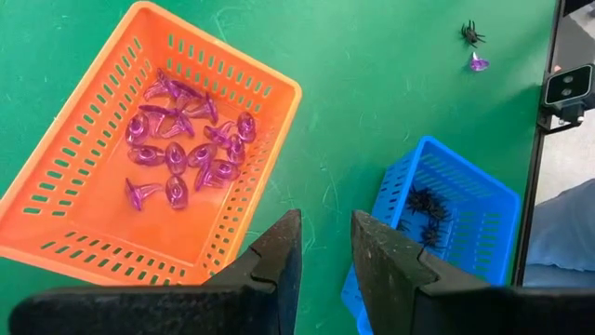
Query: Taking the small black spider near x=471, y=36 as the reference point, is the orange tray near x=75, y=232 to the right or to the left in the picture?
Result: left
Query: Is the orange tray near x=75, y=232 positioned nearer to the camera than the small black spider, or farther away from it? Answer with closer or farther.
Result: closer
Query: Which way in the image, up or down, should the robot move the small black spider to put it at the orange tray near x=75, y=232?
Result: down
